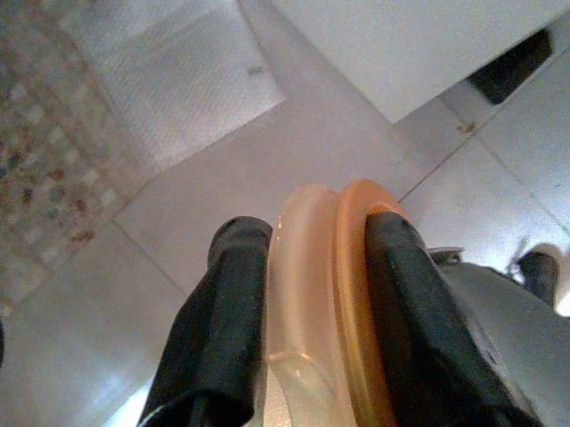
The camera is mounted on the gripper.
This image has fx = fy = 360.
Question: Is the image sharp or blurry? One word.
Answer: Blurry

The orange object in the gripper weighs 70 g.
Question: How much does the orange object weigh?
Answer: 70 g

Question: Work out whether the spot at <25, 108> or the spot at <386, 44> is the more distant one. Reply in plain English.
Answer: The spot at <25, 108> lies farther out.

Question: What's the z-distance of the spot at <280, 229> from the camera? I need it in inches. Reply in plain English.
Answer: Its depth is about 3.3 inches.

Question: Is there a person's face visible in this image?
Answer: No, there's no face in view.

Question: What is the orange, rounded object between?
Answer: It's between the two black fingers of the gripper.

